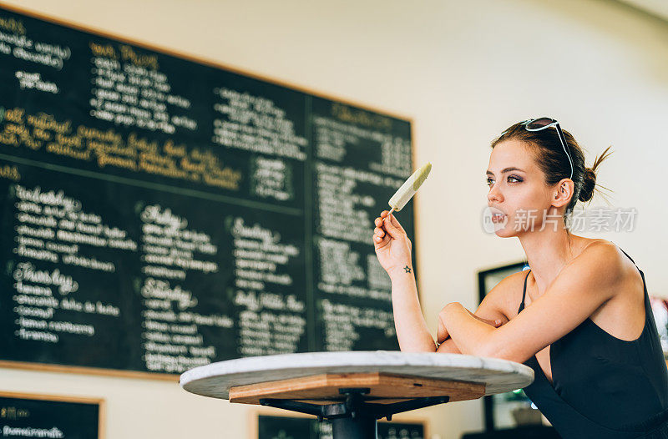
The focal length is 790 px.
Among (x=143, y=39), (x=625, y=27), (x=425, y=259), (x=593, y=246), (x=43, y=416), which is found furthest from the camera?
(x=625, y=27)

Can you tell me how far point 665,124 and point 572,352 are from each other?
4090 millimetres

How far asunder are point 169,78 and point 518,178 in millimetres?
1949

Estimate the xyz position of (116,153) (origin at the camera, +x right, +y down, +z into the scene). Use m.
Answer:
(-0.84, -0.25, 3.04)

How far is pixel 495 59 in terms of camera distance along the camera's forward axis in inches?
174

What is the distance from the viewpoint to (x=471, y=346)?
58.9 inches

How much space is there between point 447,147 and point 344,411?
288 cm

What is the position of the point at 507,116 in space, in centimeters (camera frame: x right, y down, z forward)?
(96, -57, 439)

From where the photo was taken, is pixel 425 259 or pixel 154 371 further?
pixel 425 259

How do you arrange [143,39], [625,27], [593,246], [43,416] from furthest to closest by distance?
[625,27], [143,39], [43,416], [593,246]

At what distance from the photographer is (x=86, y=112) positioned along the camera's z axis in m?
3.02

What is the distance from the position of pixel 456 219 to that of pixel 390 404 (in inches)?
105

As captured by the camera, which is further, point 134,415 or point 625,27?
point 625,27

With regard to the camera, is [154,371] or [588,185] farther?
[154,371]

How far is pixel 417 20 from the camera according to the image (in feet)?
13.6

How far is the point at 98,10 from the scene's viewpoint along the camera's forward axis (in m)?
3.15

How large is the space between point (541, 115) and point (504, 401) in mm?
1692

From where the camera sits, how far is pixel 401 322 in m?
1.76

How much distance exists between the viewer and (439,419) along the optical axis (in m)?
3.71

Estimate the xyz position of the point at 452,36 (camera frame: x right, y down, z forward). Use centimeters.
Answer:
(64, -99, 427)

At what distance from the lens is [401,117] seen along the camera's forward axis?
3.95m

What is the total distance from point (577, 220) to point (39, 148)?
6.18ft

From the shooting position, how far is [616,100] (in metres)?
4.93
